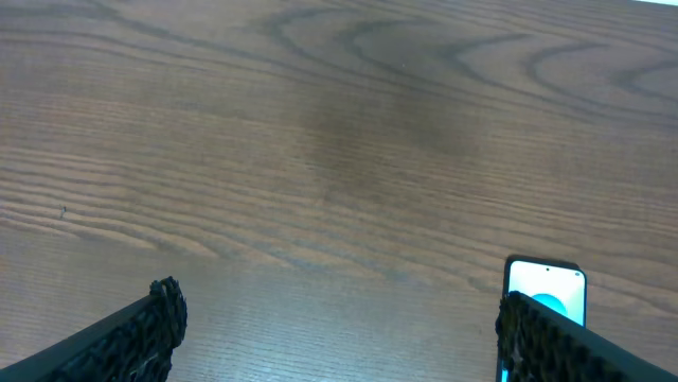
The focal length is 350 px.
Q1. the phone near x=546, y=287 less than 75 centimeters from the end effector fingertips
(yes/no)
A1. yes

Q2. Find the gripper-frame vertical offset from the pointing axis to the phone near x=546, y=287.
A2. 15.0 centimeters down

